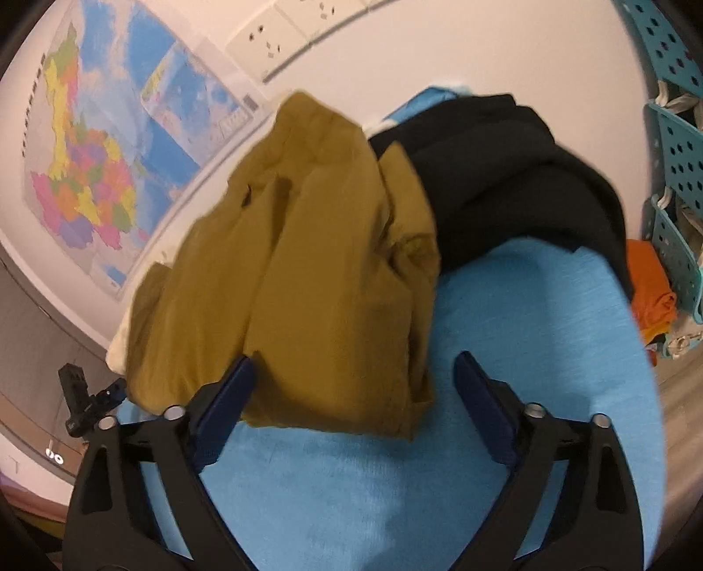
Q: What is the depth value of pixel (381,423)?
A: approximately 3.6 inches
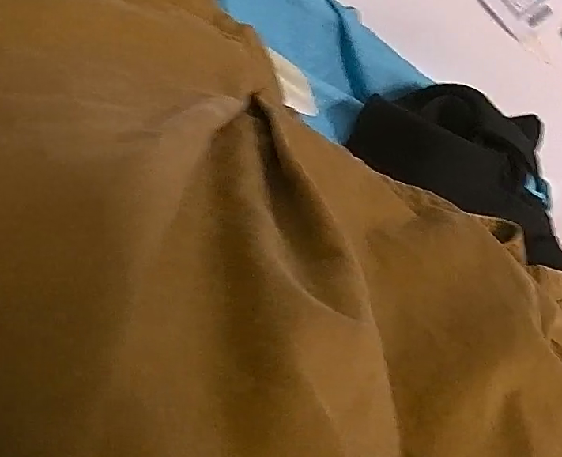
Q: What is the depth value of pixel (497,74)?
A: approximately 17.8 inches
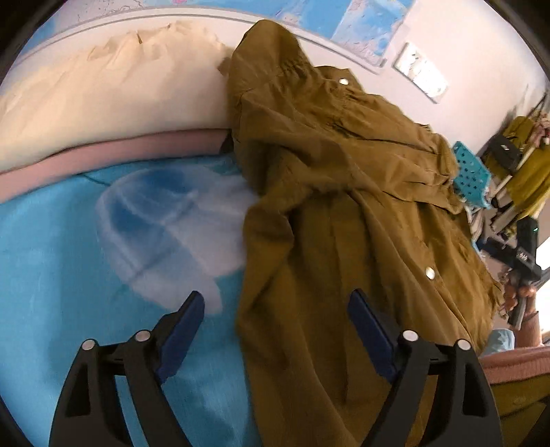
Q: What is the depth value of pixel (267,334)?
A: approximately 4.6 inches
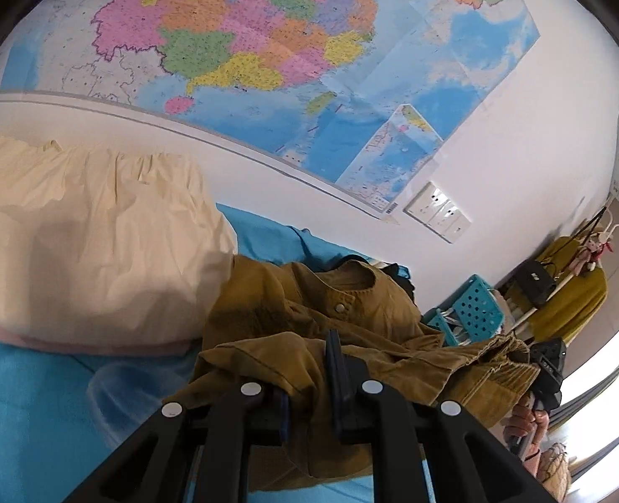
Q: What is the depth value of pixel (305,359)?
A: approximately 3.5 inches
